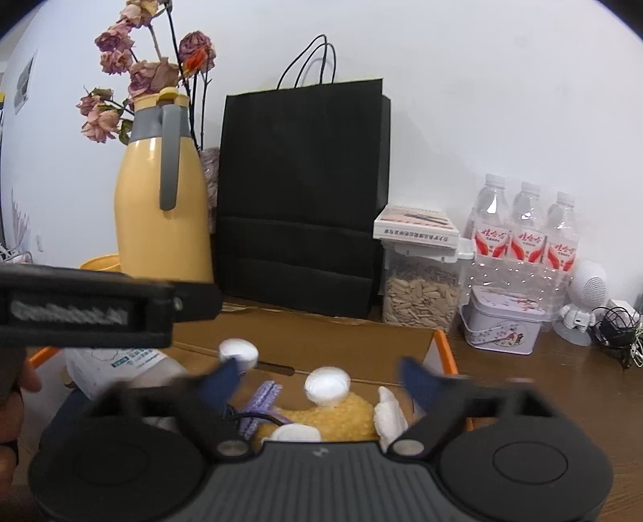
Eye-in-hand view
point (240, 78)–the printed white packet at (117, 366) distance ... 54cm
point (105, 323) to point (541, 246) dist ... 49cm
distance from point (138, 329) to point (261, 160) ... 37cm
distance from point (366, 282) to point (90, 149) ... 95cm
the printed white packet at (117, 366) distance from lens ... 16cm
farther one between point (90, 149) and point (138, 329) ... Point (90, 149)
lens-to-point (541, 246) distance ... 36cm
